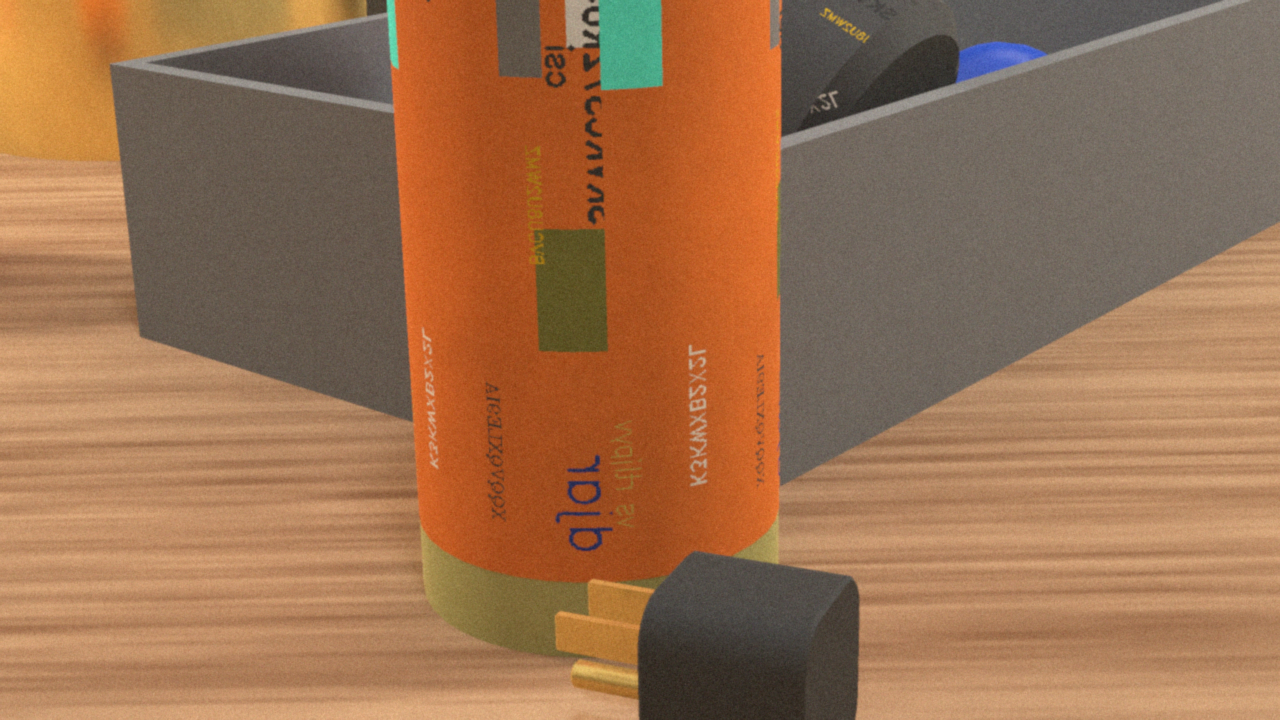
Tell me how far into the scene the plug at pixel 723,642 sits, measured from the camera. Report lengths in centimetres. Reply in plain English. The plug at pixel 723,642 has a depth from the camera of 29.3 cm.
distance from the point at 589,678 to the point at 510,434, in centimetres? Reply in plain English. A string stretched from the point at 589,678 to the point at 510,434 would measure 4.6 cm.
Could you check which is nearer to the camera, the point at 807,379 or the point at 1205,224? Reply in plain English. Of the point at 807,379 and the point at 1205,224, the lower depth value goes to the point at 807,379.
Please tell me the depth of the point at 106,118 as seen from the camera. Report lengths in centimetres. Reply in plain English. The estimated depth of the point at 106,118 from the camera is 72.1 cm.
